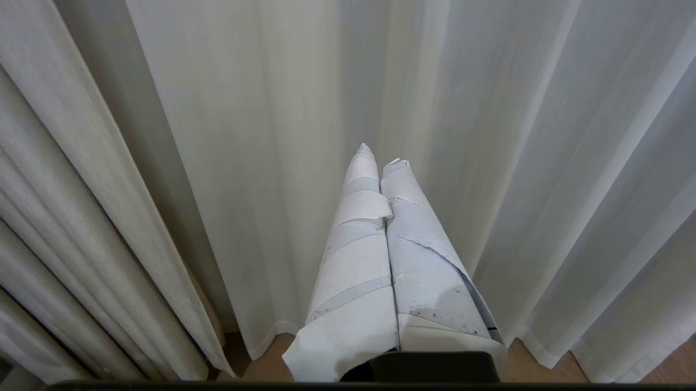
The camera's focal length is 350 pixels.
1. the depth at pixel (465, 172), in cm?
Approximately 68.6 cm.
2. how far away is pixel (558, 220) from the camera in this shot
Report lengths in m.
About 0.709 m.
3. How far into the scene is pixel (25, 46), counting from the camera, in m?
It's roughly 0.441 m from the lens.
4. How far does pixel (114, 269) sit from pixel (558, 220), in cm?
About 88.8 cm apart.
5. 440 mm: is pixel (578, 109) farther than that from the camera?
yes
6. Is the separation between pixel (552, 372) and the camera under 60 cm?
no
